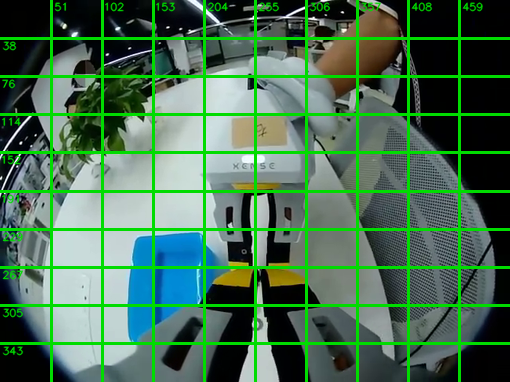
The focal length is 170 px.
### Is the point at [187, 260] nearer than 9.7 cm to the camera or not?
no

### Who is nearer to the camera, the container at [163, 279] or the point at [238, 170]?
point at [238, 170]

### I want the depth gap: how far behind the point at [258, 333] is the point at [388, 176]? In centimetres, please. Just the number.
7.2

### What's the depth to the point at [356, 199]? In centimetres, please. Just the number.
31.2

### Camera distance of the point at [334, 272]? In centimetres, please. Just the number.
19.5

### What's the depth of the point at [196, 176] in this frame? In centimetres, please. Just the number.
34.5

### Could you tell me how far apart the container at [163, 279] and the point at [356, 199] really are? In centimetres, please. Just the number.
38.8

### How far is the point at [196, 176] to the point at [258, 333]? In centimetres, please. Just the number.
31.4

